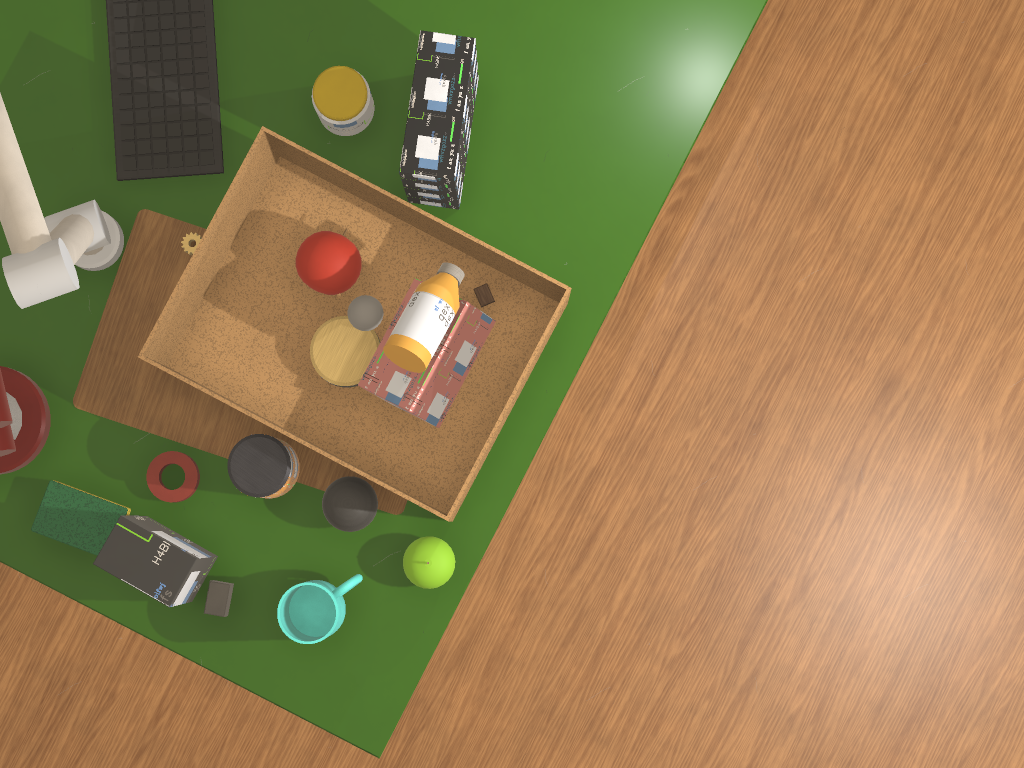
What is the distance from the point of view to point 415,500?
238.7cm

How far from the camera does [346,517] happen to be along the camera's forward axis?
98.14 inches

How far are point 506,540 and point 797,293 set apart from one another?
0.58 meters

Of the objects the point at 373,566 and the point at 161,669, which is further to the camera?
the point at 161,669

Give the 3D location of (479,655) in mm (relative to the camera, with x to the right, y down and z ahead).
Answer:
(-49, 412, 3201)

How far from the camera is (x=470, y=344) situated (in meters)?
2.50

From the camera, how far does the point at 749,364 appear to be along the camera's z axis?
323.0 cm

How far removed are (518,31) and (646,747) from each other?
3.829ft

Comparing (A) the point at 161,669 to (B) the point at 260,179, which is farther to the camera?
(A) the point at 161,669

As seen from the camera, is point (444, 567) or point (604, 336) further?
point (604, 336)

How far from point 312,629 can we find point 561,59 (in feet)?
2.49

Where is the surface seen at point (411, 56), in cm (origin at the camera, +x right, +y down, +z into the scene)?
(-12.4, -40.3, 259.4)

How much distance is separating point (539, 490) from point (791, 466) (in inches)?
15.22

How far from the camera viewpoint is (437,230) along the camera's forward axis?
97.98 inches

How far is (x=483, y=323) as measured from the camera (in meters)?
2.50

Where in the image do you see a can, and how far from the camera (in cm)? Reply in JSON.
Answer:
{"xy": [263, 466], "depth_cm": 244.9}

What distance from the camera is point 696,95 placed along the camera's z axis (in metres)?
2.59

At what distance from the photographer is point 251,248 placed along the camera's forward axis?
8.444 ft

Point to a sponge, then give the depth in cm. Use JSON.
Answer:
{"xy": [76, 517], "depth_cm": 253.0}
